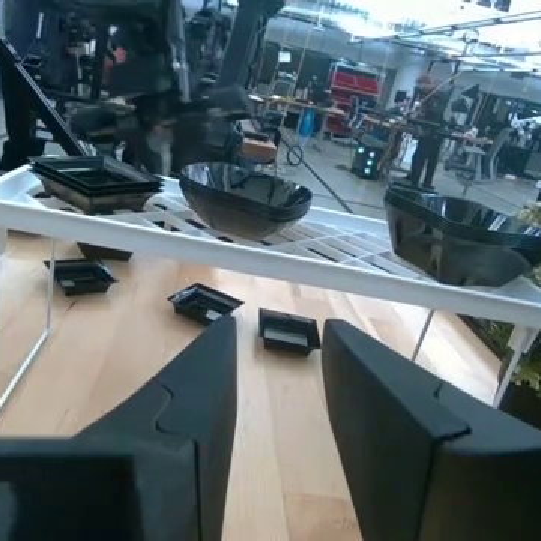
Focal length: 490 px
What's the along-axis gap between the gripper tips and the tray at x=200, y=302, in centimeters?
37 centimeters

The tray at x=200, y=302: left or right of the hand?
left

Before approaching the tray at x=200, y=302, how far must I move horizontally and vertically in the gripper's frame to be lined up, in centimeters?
left: 5 centimeters, down: 15 centimeters

